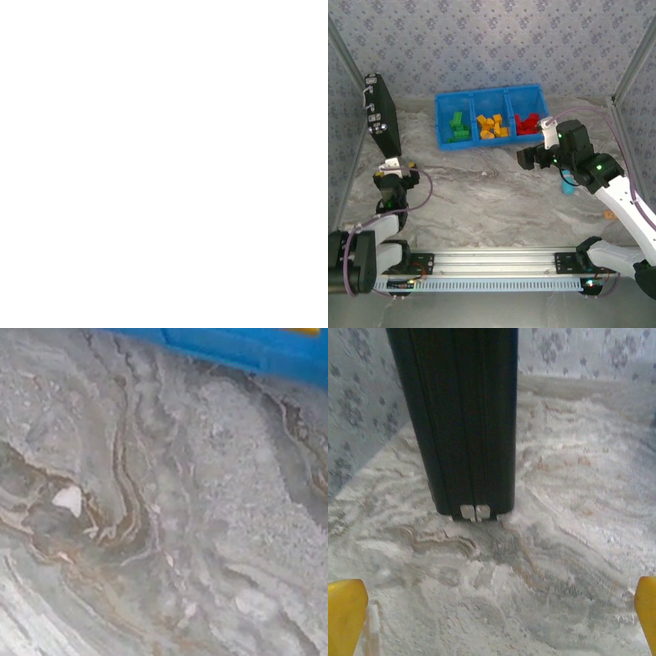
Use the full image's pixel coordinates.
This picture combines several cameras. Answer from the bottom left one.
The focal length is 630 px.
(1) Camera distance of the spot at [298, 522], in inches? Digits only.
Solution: 15.1
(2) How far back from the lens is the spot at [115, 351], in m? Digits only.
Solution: 0.448
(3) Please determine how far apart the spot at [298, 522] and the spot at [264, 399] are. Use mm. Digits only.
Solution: 86
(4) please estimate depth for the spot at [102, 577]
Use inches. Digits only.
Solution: 15.4
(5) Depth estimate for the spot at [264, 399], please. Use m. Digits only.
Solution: 0.415
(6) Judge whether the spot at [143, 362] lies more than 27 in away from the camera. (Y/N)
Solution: N
